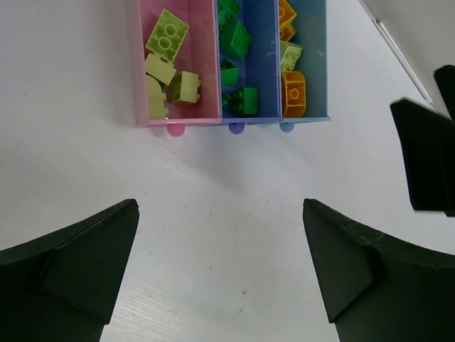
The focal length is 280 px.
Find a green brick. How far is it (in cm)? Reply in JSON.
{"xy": [236, 39], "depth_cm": 32.6}
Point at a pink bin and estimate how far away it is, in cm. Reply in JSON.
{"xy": [197, 57], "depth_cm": 31.5}
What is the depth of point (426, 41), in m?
0.490
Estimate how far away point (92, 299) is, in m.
0.103
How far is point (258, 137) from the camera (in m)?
0.388
